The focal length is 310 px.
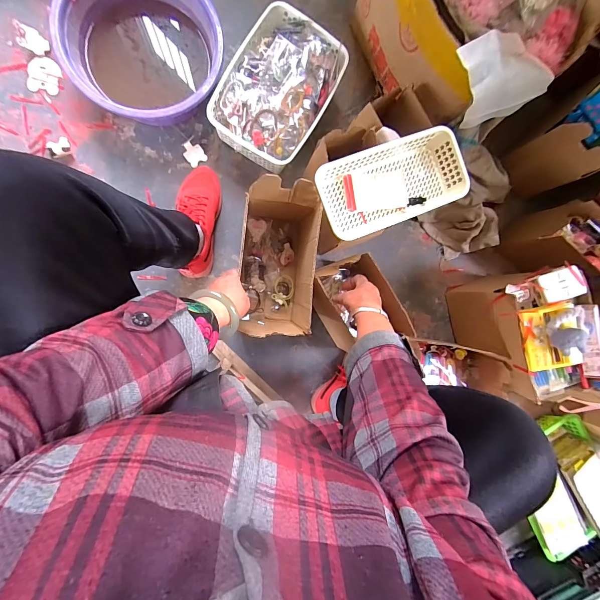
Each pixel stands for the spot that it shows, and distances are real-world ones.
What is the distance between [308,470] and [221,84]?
0.695m

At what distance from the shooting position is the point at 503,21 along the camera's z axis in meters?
0.555

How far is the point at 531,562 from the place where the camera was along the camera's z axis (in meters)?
0.825

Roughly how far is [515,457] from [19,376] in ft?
1.461

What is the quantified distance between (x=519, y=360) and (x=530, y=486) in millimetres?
350

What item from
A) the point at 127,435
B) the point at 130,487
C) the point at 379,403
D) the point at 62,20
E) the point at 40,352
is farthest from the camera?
the point at 62,20

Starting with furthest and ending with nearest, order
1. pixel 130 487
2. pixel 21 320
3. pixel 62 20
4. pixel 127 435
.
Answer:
pixel 62 20, pixel 21 320, pixel 127 435, pixel 130 487

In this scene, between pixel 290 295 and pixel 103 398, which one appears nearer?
pixel 103 398

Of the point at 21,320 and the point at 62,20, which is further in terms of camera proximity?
the point at 62,20

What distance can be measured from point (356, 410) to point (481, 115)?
22.43 inches

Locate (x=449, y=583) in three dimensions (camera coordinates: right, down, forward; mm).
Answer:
(81, 154, 169)

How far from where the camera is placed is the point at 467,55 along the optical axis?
0.507m

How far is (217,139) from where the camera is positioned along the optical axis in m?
0.697

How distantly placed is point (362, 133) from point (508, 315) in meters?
0.453

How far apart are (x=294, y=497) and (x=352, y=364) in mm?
263

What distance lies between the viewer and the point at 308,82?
640 millimetres

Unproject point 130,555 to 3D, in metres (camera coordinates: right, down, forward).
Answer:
(-0.070, 0.105, 0.128)

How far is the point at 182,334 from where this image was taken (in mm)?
324

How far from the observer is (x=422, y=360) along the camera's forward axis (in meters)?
0.696

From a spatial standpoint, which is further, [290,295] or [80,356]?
[290,295]

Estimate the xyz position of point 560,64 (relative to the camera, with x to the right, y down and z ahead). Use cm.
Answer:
(47.8, -43.2, 57.0)

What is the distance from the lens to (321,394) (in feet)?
2.347

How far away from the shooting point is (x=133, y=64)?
0.619 meters
